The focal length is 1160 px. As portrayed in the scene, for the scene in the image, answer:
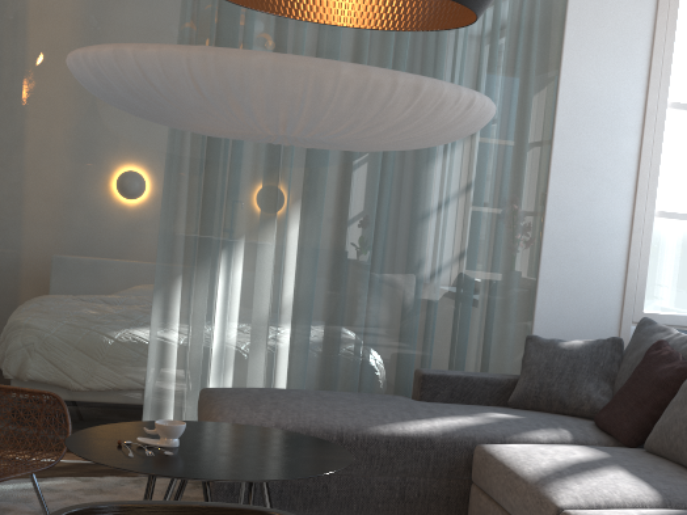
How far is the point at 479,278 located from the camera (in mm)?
5492

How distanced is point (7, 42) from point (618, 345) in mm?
2923

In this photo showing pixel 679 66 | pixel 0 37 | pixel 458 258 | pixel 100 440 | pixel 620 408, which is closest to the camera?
pixel 100 440

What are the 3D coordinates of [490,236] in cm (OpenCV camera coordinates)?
(70, -10, 549)

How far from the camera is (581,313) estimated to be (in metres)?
5.58

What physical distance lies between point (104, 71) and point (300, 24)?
5.78 ft

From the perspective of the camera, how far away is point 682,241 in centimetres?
3241

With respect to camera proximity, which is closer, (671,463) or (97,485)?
(671,463)

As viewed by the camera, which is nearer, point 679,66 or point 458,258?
point 458,258

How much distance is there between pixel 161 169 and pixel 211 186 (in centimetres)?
23

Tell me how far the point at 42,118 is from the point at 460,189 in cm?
187

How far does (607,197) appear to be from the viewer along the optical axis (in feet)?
18.3

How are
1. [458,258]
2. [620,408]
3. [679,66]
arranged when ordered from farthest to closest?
[679,66], [458,258], [620,408]

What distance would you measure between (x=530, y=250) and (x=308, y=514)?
190cm

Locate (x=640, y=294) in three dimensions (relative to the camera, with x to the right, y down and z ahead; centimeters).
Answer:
(146, 18, 562)

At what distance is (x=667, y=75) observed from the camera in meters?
5.58

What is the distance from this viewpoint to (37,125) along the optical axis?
5.16 m

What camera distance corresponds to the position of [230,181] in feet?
17.4

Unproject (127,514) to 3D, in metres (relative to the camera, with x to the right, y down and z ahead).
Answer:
(-0.37, 0.45, 2.02)

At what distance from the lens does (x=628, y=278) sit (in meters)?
5.59

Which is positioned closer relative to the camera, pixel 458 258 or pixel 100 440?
pixel 100 440

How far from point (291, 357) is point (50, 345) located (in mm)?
1056

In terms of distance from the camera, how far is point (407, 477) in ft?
14.1
